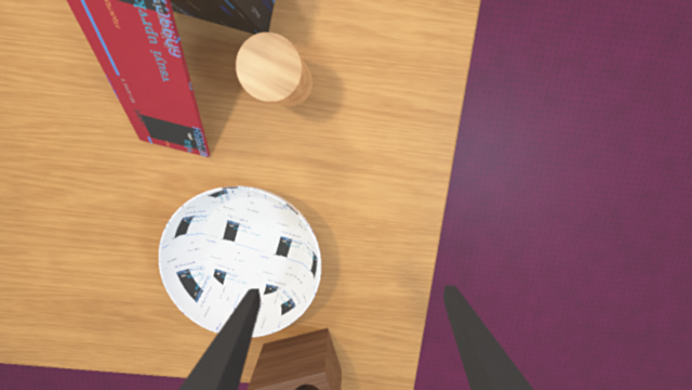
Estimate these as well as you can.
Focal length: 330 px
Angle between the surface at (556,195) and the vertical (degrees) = 90
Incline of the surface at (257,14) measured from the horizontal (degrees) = 90
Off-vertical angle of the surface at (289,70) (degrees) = 90
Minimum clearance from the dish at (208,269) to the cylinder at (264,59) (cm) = 7
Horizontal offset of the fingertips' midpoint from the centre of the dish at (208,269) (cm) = 11
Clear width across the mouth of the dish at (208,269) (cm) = 14
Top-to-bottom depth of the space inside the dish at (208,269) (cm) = 4
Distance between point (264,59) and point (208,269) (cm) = 22
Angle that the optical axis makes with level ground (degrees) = 77
